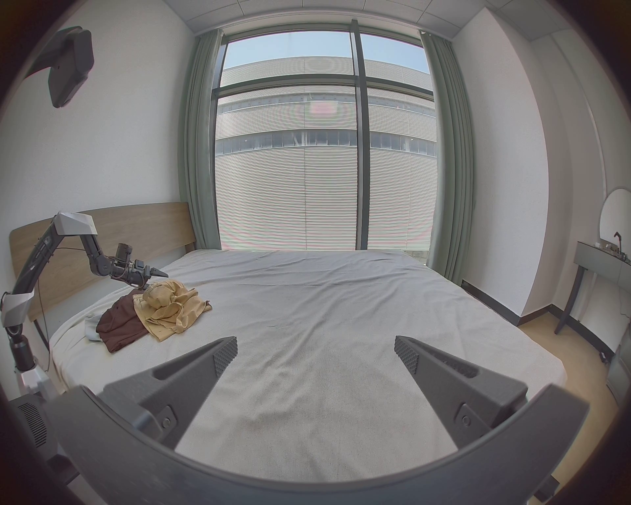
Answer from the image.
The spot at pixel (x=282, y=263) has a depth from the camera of 114 cm.
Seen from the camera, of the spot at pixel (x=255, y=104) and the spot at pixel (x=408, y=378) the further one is the spot at pixel (x=255, y=104).
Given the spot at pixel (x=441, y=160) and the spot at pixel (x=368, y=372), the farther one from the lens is the spot at pixel (x=441, y=160).
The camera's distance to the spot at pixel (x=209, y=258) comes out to 123 cm.
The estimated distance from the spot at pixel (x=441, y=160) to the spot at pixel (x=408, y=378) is 171 cm.
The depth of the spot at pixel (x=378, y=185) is 139 cm.
